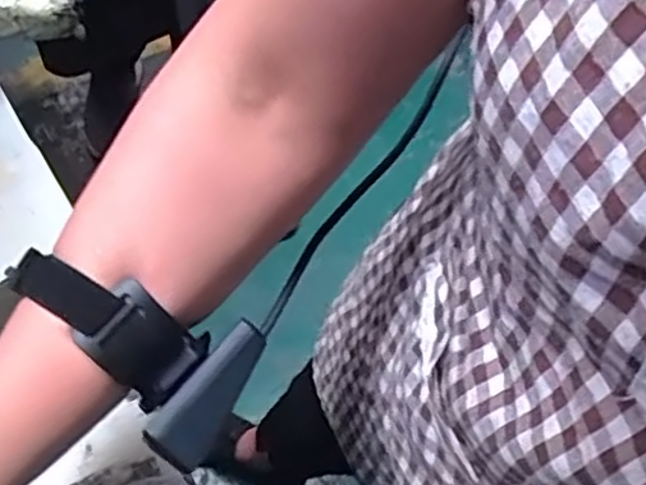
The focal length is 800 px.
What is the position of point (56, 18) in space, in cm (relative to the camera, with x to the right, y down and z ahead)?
(-18.1, -15.0, 53.2)

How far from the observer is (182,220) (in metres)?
0.322

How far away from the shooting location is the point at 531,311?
30.5 centimetres

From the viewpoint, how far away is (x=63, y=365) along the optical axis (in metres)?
0.312

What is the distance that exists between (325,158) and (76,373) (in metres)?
0.136

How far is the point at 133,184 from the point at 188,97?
4.2 centimetres

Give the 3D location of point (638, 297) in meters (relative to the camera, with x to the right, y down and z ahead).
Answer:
(0.085, 0.016, 0.238)

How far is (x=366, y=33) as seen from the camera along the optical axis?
30.8cm

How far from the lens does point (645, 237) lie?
0.708 feet

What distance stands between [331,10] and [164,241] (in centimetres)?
10.7

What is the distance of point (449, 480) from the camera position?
1.326 ft

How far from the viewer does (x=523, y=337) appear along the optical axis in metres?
0.322

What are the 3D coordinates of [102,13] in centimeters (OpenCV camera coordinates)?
(-32.4, -33.1, 115.8)

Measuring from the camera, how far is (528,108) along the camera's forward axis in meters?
0.244

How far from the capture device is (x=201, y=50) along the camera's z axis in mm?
335
